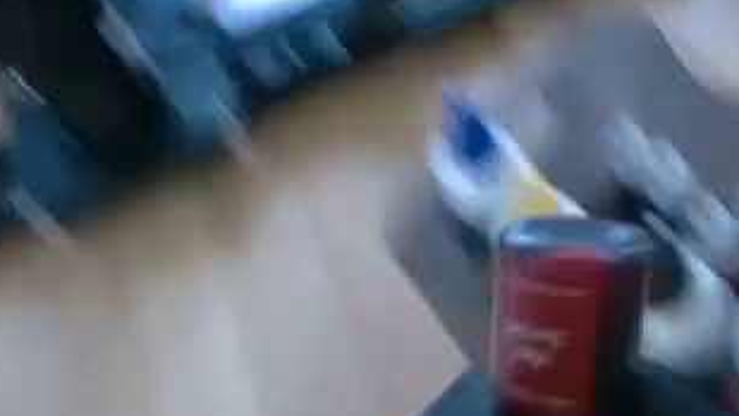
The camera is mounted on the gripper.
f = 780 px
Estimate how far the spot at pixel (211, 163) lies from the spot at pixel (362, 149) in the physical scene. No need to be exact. Approximately 9 centimetres.
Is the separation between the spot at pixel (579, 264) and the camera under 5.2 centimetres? No.
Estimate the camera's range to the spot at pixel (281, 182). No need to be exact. The camera is 42 centimetres from the spot at pixel (281, 182).
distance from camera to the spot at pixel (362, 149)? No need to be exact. That's 41 centimetres.
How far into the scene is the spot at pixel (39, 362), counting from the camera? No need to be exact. The spot at pixel (39, 362) sits about 39 centimetres away.
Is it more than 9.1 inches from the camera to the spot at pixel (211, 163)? Yes.
